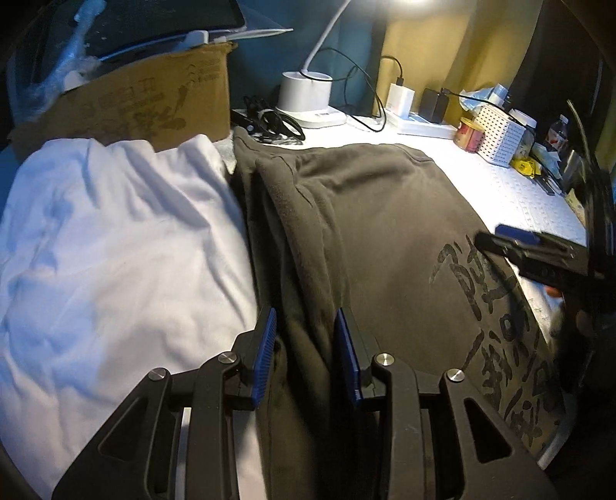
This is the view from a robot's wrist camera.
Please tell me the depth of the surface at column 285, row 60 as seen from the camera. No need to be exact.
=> approx. 28 centimetres
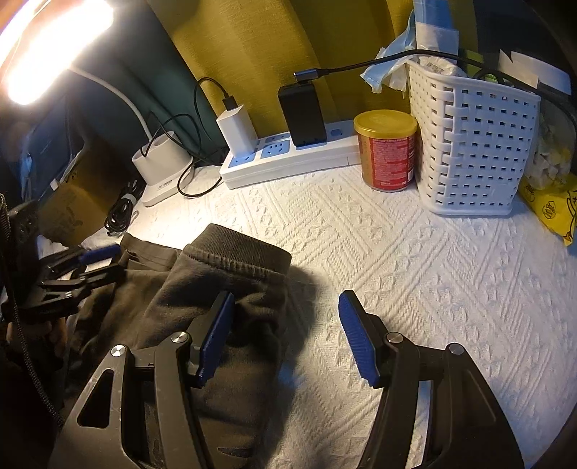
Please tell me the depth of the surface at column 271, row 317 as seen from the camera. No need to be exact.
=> approx. 12 centimetres
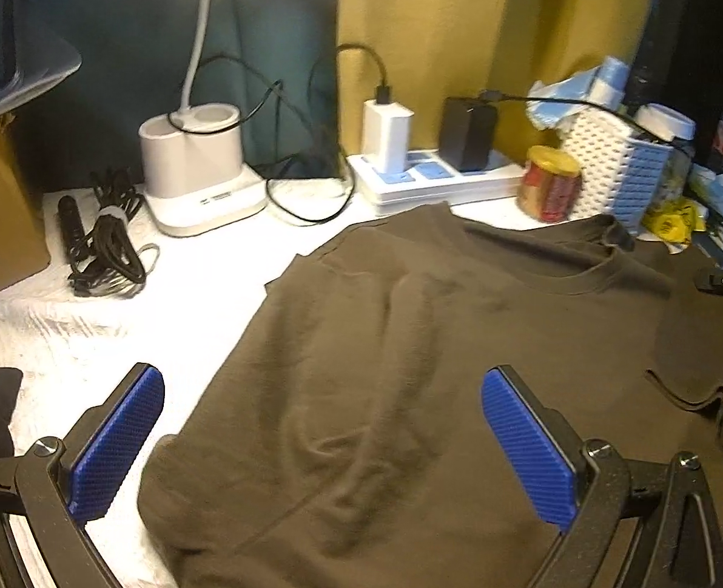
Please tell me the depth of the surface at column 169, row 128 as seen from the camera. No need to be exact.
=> approx. 26 centimetres
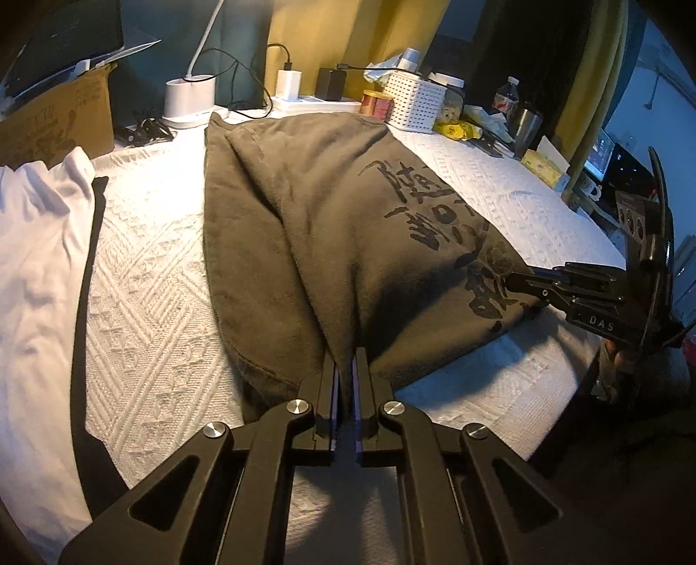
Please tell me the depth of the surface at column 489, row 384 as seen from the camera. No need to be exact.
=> approx. 15 centimetres
